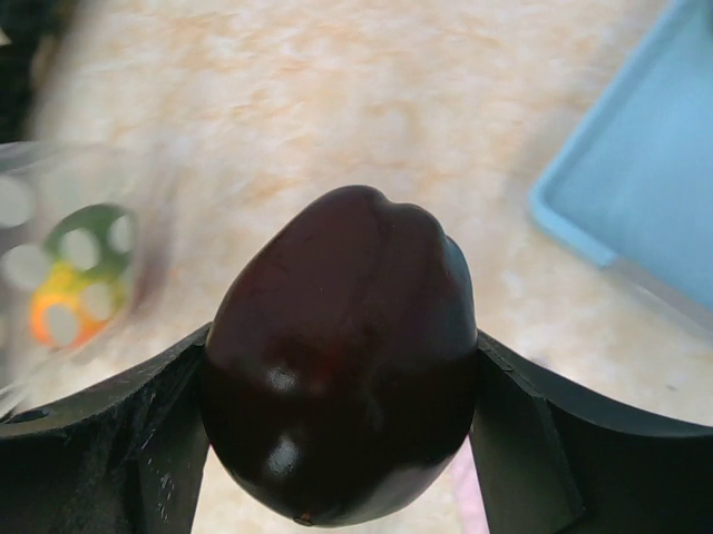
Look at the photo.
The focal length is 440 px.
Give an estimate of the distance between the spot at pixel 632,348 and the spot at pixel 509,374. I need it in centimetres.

29.3 centimetres

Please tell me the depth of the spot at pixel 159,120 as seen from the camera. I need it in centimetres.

46.8 centimetres

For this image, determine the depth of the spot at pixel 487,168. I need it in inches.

14.7 inches

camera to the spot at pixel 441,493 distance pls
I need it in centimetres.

35.2 centimetres

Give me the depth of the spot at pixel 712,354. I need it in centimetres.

31.7 centimetres

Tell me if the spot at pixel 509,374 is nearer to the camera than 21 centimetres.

yes

